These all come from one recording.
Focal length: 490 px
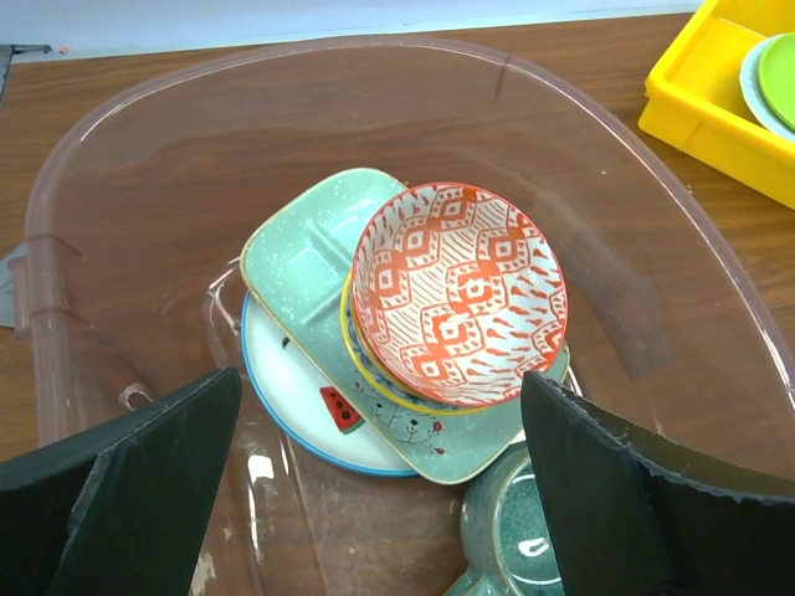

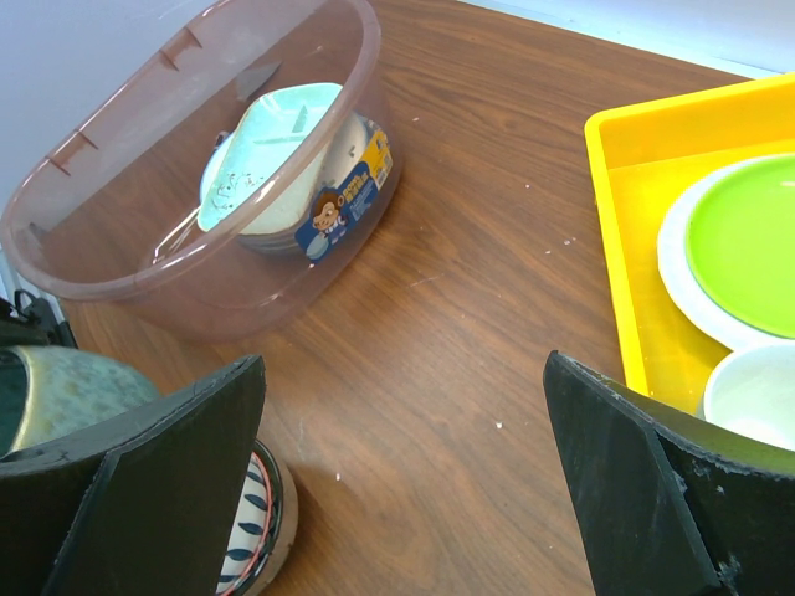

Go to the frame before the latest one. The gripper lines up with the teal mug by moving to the right.
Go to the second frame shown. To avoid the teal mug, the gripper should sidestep right.
